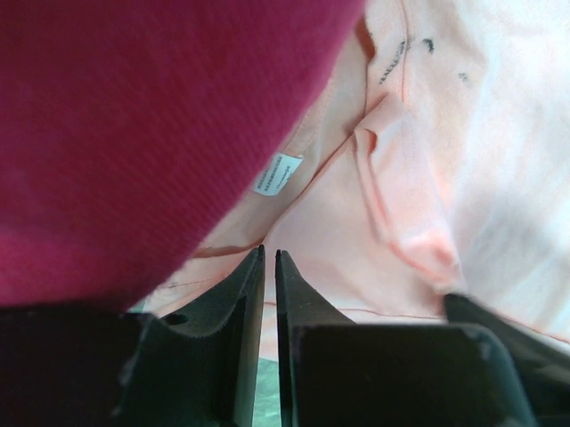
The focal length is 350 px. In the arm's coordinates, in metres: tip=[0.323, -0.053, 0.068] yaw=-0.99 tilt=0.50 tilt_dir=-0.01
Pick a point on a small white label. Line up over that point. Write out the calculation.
Small white label: at (278, 173)
Spot straight below the gripper: (246, 206)
Error right in the image: about 0.017 m
Error up in the image: about 0.019 m
Image right, in the arm's axes = (cos(yaw), sin(yaw)) = (cos(-0.99), sin(-0.99)) = (0.549, -0.836)
Image up, in the arm's axes = (-sin(yaw), cos(yaw)) = (0.836, 0.549)
Move = error right * image right + error up * image up = 0.017 * (0.549, -0.836) + 0.019 * (0.836, 0.549) = (0.025, -0.004) m
New position = tip + move = (0.323, -0.053) + (0.025, -0.004) = (0.348, -0.057) m
Length of the move = sqrt(0.025^2 + (-0.004)^2) = 0.025 m
Lined up to begin with (within 0.02 m)? 0.025 >= 0.02, so no
